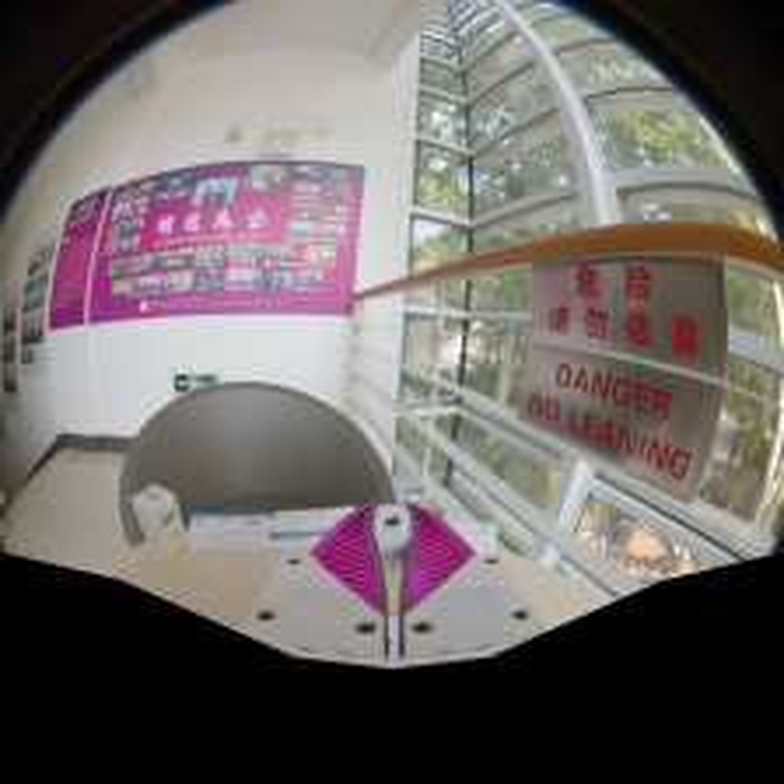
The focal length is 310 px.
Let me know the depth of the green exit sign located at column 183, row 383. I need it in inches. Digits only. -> 70
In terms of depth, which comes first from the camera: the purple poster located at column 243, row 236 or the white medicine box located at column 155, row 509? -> white medicine box
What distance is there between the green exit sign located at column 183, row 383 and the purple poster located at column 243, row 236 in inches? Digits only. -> 43
